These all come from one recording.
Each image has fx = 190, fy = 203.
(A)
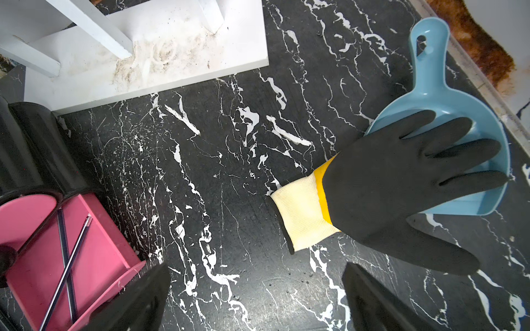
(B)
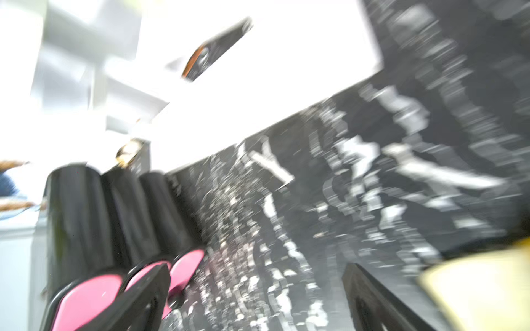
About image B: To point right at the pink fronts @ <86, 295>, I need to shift 18 cm to the left and 12 cm down.
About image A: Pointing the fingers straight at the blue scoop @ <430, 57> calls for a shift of 19 cm to the right and 10 cm up.
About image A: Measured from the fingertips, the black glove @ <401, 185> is 19 cm away.
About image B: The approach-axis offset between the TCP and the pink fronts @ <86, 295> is 6 cm.
